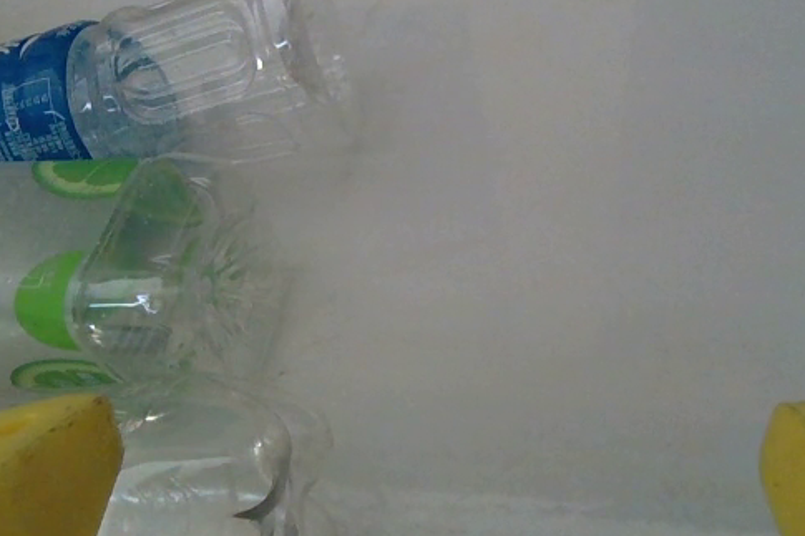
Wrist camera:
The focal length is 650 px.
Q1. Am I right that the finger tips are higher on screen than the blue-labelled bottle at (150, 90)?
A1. no

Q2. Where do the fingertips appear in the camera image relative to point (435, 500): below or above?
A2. above

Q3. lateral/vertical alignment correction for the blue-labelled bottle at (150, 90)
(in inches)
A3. left 3.3 inches / up 0.6 inches

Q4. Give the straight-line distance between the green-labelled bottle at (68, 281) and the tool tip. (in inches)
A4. approximately 3.8 inches

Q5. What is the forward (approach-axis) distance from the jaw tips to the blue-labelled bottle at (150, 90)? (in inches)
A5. approximately 4.4 inches

